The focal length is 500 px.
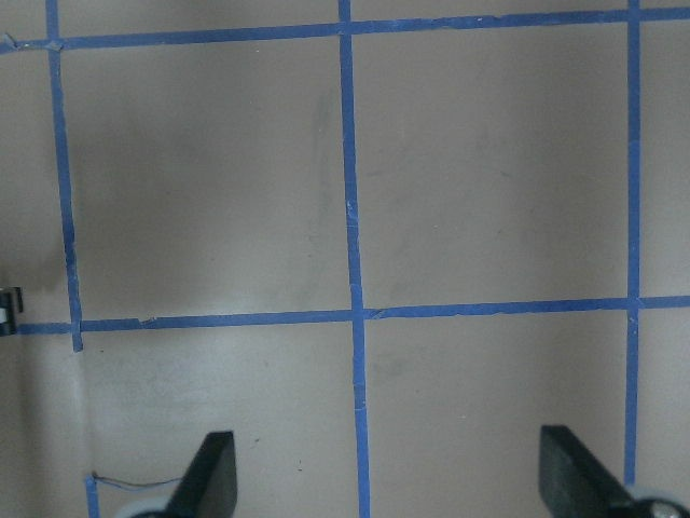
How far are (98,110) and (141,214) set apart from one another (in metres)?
0.093

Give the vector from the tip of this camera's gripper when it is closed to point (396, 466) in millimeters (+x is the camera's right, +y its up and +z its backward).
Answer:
(32, -129, -290)

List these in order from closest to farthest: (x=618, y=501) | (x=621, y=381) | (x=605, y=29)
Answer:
(x=618, y=501), (x=605, y=29), (x=621, y=381)

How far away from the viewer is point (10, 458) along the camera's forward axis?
45.2 cm

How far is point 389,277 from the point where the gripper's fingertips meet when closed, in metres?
0.277

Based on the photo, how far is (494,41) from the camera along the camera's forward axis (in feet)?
1.353

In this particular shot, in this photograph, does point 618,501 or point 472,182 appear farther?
point 472,182

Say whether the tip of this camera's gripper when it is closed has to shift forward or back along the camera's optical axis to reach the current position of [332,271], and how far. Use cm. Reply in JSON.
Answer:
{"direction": "forward", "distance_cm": 27.3}

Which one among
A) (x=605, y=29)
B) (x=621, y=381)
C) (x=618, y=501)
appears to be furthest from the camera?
(x=621, y=381)

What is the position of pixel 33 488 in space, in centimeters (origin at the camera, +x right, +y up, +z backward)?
(-28.6, -21.0, -45.5)

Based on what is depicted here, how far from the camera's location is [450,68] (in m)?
0.415

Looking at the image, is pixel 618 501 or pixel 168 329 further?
pixel 168 329

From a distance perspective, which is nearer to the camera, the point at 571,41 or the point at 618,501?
the point at 618,501

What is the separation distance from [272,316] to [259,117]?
6.70 inches

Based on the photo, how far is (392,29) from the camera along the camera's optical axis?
1.351 feet

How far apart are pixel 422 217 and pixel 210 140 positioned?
7.47 inches

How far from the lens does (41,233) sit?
1.413 ft

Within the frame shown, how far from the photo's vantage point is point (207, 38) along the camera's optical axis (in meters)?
0.414

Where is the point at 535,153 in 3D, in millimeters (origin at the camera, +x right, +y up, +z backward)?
(158, 88, -421)

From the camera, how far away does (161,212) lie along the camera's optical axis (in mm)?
428

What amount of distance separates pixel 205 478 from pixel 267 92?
35.6 cm

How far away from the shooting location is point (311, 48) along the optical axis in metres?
0.414

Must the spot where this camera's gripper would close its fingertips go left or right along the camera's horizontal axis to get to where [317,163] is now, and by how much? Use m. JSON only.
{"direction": "left", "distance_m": 0.037}

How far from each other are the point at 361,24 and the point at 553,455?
373 millimetres

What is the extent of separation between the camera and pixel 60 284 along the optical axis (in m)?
0.435

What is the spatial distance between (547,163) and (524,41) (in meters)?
0.102

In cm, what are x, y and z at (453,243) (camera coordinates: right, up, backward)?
(9.1, 1.3, -43.0)
